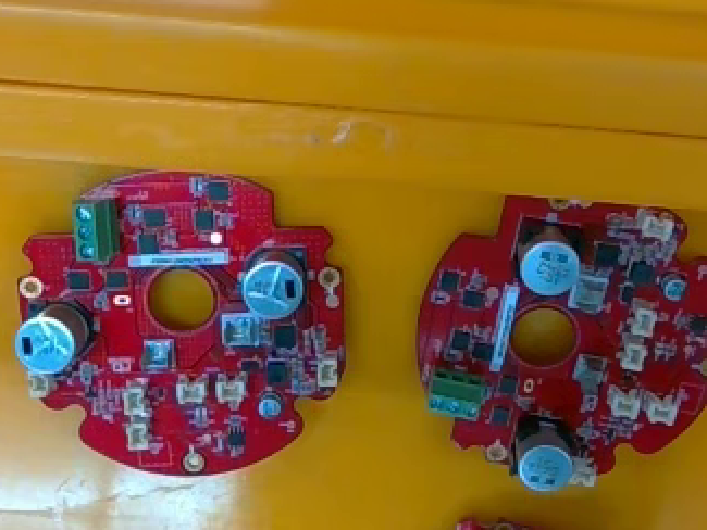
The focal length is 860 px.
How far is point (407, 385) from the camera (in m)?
0.266
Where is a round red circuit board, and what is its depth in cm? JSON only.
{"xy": [233, 389], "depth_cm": 24.9}
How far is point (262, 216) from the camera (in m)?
0.240
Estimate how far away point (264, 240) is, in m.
0.241
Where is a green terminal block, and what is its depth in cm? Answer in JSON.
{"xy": [96, 231], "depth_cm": 23.0}
